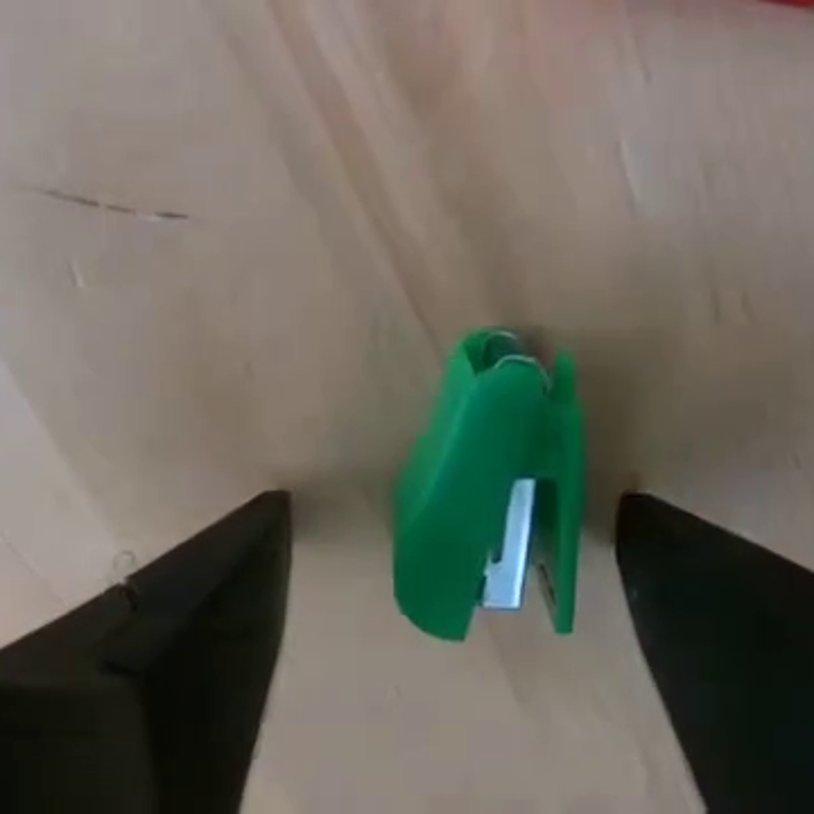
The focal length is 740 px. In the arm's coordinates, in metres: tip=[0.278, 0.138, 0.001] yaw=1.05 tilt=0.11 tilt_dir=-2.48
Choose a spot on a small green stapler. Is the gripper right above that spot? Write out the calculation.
Small green stapler: at (487, 487)
Spot straight below the gripper: (466, 540)
Offset right in the picture ≈ 0.002 m
Offset up in the picture ≈ 0.014 m
Picture right, in the arm's axes = (cos(yaw), sin(yaw)) = (cos(1.05), sin(1.05)) = (0.498, 0.867)
Picture up, in the arm's axes = (-sin(yaw), cos(yaw)) = (-0.867, 0.498)
Move = offset right * picture right + offset up * picture up = 0.002 * (0.498, 0.867) + 0.014 * (-0.867, 0.498) = (-0.011, 0.009) m
New position = tip + move = (0.278, 0.138) + (-0.011, 0.009) = (0.267, 0.147) m
Distance to move = sqrt((-0.011)^2 + 0.009^2) = 0.014 m
Lined up (within 0.02 m)? 0.014 < 0.02, so yes
